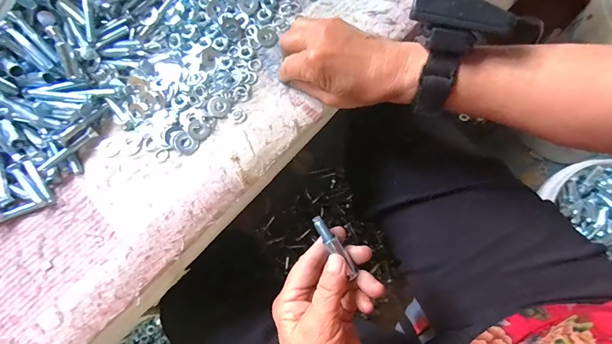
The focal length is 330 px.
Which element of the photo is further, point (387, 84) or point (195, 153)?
point (195, 153)

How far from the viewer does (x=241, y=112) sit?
0.328m

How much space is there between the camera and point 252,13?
36.2 cm

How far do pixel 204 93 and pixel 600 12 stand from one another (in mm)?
664

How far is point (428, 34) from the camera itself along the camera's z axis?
245mm

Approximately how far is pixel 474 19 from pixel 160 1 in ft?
1.023

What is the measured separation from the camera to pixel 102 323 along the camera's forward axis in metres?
0.273

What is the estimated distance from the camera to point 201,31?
35.4 cm

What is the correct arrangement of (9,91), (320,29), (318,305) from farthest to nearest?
(9,91), (320,29), (318,305)

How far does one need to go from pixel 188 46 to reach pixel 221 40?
3.5cm

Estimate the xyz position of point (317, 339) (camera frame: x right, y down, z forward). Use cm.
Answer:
(0.8, 11.8, 23.0)

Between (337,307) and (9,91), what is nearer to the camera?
(337,307)

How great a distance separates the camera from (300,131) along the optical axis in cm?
31.8

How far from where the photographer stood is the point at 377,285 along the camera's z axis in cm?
25.9

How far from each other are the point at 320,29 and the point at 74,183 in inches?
10.69

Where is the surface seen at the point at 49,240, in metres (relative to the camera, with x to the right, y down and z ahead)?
(-0.231, 0.062, 0.296)

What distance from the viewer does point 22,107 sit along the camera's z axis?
30.9 cm

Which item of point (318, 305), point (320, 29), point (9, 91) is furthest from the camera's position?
point (9, 91)

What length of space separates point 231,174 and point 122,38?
7.44 inches

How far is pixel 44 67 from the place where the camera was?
320 mm

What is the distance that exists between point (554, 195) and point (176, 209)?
0.605 metres

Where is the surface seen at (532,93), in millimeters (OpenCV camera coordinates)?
(169, -58, 244)

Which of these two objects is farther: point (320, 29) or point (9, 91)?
point (9, 91)
